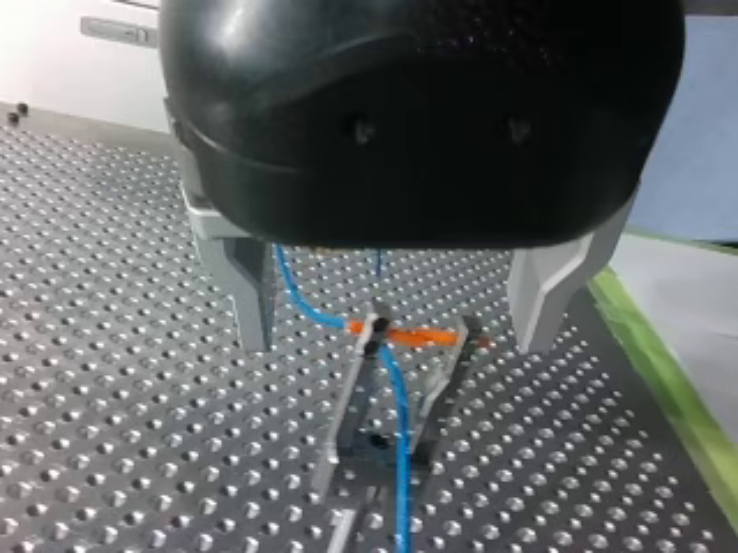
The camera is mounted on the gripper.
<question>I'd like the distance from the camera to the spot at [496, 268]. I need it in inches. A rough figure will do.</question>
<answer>I'd say 24 inches.</answer>
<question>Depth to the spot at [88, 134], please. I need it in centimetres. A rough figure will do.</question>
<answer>It's 65 centimetres away.</answer>
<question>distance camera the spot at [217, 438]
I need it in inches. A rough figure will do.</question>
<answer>Somewhere near 14 inches.</answer>
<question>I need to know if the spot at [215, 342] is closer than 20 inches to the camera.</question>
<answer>yes</answer>
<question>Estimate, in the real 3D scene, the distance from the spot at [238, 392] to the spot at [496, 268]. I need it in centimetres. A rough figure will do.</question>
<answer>I'd say 30 centimetres.</answer>
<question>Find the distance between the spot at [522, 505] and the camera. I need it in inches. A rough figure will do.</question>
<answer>15 inches, roughly.</answer>
